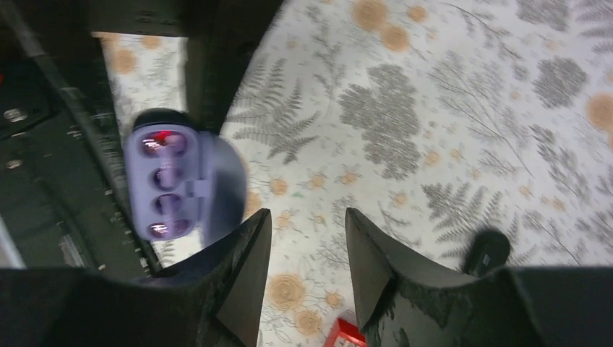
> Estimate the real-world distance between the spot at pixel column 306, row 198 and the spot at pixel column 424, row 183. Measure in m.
0.133 m
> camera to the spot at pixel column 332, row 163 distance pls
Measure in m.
0.349 m
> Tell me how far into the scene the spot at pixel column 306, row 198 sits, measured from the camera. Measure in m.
0.348 m
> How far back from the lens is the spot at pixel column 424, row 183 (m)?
0.349 m
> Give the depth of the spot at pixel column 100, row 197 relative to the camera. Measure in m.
0.345 m
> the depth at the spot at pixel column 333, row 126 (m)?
0.350 m
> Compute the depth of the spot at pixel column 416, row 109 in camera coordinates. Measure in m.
0.351 m
